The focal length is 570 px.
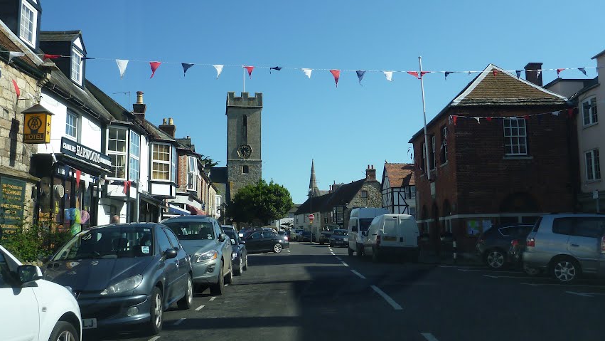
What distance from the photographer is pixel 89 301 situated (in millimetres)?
7184

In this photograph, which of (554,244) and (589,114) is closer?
(554,244)

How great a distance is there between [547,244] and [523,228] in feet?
17.0

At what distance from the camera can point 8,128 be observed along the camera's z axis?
47.9 feet

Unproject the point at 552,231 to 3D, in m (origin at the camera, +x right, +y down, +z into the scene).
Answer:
(6.54, 1.60, 15.15)

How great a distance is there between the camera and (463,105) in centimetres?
2927

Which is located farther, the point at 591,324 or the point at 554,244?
the point at 554,244

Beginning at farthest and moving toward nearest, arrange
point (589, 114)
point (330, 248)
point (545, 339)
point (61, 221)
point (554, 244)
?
point (330, 248), point (589, 114), point (61, 221), point (554, 244), point (545, 339)

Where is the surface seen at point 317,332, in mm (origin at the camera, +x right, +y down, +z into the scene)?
(204, 2219, 7947)

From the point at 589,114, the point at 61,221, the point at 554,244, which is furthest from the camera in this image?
the point at 589,114

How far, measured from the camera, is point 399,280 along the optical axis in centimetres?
1562

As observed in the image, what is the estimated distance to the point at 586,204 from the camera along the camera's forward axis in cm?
2848

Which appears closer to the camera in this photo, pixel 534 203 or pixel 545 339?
pixel 545 339

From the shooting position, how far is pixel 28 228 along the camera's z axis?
1526 cm

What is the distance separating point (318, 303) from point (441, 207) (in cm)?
2253

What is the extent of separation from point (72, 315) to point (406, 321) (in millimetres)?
5074

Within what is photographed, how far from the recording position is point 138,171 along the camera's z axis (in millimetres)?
26336

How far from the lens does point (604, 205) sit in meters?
26.3

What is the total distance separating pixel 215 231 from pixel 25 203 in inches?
225

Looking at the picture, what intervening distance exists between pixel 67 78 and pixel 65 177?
5.50m

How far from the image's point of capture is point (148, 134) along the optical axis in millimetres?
28906

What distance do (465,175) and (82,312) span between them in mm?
24383

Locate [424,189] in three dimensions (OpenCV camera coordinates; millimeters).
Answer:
(7775, 1172, 36697)
